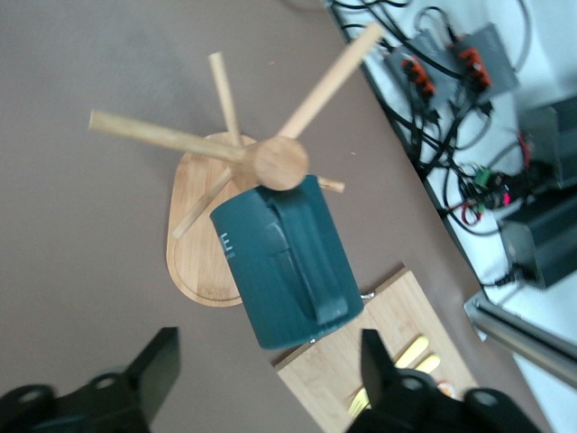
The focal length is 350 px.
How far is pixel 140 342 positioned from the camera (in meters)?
0.44

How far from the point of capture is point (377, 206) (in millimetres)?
492

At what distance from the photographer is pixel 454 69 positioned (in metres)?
0.47

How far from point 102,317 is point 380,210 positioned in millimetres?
387

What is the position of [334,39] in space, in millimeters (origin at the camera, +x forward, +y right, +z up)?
(441, 54, 230)

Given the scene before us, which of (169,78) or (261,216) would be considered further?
(169,78)

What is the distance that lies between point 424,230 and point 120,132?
455mm

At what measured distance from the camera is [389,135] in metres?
0.48

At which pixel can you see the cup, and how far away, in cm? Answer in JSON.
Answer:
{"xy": [284, 262], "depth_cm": 19.9}

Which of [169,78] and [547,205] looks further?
[547,205]

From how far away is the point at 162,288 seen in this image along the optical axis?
1.433 feet

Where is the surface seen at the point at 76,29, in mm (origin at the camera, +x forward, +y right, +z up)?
(371, -230, 204)

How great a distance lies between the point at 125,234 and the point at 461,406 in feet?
1.32

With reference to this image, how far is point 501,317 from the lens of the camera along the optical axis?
0.52 meters

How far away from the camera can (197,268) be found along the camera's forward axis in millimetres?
435

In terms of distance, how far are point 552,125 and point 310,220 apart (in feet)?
1.58

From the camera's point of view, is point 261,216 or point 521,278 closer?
point 261,216

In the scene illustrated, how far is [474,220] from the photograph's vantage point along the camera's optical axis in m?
0.55
